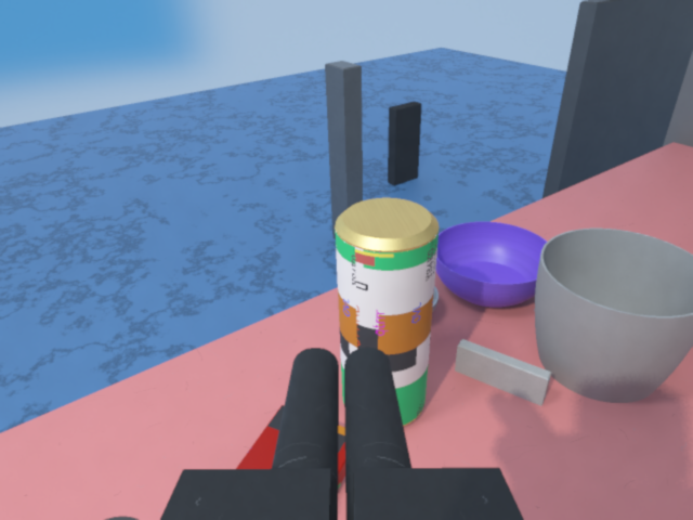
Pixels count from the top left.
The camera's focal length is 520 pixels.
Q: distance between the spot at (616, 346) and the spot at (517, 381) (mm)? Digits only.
64
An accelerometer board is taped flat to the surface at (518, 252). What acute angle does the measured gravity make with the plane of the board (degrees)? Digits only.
31
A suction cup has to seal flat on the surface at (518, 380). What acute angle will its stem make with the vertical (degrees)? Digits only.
90
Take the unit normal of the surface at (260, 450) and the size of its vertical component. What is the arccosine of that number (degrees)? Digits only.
0
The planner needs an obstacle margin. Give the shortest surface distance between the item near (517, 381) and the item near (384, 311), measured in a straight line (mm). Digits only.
30
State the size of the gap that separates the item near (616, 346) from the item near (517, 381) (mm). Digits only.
13
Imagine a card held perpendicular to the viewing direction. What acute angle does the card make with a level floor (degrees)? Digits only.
58
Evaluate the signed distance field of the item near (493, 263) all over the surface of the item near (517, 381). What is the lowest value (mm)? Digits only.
50
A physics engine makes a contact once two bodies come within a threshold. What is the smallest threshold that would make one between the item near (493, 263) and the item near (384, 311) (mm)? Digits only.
78
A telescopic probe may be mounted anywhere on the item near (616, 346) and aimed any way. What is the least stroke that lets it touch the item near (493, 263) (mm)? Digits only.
8
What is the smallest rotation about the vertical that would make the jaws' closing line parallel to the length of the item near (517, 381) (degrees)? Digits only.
34
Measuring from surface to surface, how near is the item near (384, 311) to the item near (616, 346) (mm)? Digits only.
78
